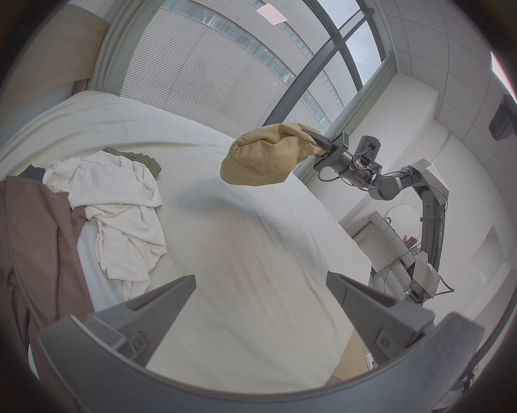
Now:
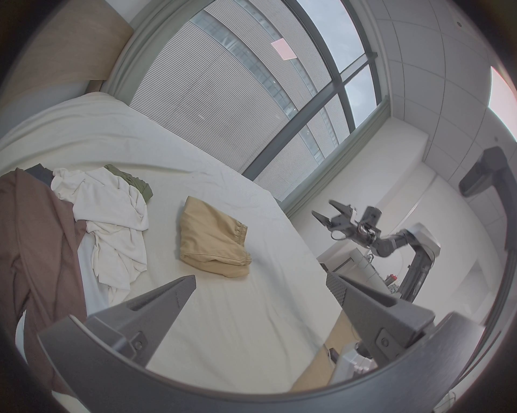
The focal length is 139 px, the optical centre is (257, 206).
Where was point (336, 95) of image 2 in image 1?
[337, 53]
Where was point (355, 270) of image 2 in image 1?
[375, 234]
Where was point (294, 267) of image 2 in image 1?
[321, 232]
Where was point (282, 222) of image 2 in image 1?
[300, 188]
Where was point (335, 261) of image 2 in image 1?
[354, 225]
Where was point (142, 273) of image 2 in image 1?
[161, 258]
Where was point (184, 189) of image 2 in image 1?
[194, 161]
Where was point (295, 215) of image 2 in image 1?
[311, 181]
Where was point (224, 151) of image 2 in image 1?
[228, 124]
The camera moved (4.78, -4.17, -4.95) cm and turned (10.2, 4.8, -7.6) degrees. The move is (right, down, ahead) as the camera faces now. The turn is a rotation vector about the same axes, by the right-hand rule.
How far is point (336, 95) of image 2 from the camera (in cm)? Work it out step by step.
Same point in image 1: (337, 53)
Lens distortion: too large to triangulate
Estimated depth ≈ 126.0 cm
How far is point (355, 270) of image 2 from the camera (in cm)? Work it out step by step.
Same point in image 1: (375, 234)
Lens distortion: too large to triangulate
Estimated depth ≈ 187.2 cm
